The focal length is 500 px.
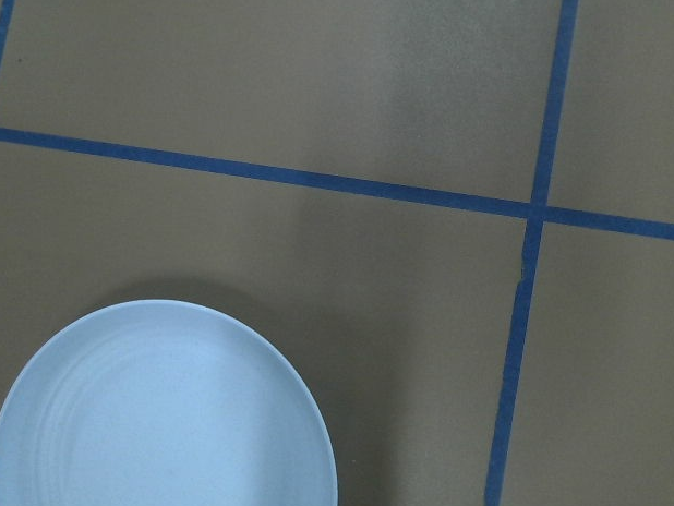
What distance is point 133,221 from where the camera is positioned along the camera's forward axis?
353 millimetres

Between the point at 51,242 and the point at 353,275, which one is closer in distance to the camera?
the point at 353,275

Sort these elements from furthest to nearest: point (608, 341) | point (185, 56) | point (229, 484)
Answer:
1. point (185, 56)
2. point (229, 484)
3. point (608, 341)

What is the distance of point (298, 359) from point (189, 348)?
0.240ft

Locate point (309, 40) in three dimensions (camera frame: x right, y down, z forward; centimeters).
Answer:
(-1.9, -14.4, 34.2)

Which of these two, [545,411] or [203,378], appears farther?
[203,378]

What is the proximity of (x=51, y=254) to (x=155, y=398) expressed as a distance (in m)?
0.13

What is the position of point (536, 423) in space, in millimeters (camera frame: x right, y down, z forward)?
(123, 106, 312)

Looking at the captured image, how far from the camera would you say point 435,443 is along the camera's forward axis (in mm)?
320

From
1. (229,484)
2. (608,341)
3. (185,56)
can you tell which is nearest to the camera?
(608,341)

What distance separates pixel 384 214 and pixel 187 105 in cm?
15.8

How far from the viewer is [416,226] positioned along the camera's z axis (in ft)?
1.07

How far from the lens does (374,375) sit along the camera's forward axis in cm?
32.7

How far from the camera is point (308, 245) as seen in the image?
336 millimetres

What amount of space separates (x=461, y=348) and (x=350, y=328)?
0.236ft

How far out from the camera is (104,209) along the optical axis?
0.36 metres

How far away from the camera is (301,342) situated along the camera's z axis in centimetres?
33.4

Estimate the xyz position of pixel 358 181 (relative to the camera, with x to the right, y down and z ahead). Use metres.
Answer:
(0.014, -0.047, 0.333)

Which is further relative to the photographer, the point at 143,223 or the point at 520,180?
the point at 143,223

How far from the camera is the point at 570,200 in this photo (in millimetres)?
316

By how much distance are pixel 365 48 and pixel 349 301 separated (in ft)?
0.56

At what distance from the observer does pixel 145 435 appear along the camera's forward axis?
340mm

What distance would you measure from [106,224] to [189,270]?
7.0 centimetres
